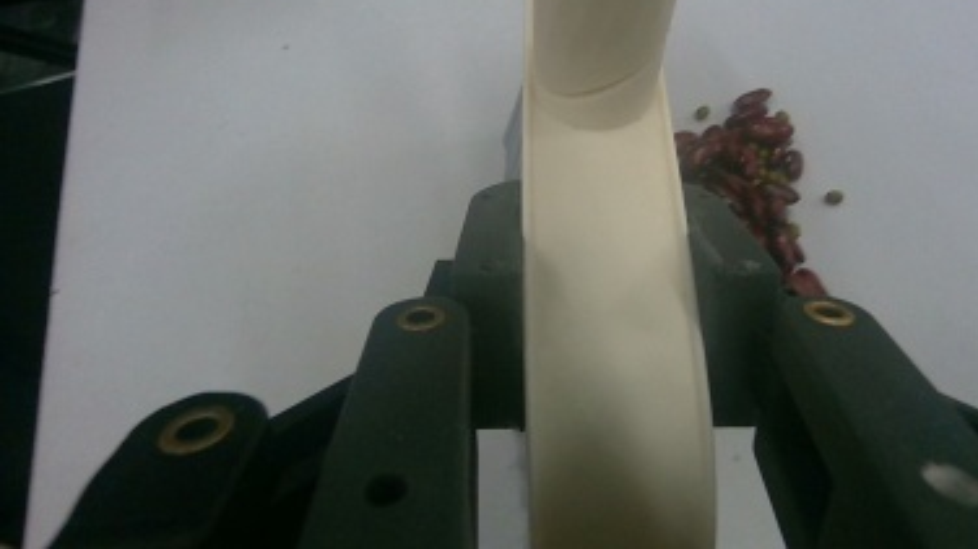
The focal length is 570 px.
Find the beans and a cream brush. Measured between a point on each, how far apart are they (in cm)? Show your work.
Beans: pixel (755, 180), depth ~ 18.9 cm
Cream brush: pixel (612, 264), depth ~ 8.4 cm
Difference in the image plane ~ 6.4 cm
Depth difference = 18.9 - 8.4 = 10.5 cm
Total distance = sqrt(difference in the image plane**2 + depth difference**2) = sqrt(6.4**2 + 10.5**2) = 12.3 cm
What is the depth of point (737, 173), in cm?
19.2
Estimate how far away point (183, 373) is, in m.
0.171
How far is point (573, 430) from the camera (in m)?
0.074
